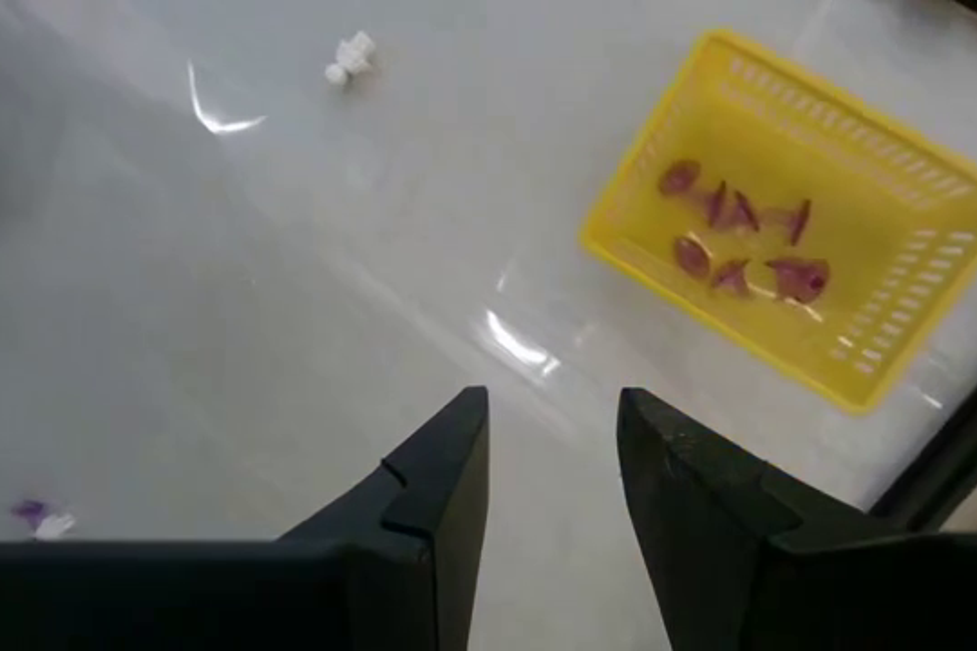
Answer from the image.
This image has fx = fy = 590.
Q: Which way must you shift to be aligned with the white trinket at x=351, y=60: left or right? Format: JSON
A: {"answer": "left"}
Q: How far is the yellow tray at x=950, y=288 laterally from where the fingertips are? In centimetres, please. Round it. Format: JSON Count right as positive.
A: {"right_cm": 18}
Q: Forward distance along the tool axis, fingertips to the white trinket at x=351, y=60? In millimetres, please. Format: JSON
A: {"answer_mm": 274}
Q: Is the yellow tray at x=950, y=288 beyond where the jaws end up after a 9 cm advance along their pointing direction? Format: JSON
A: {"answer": true}
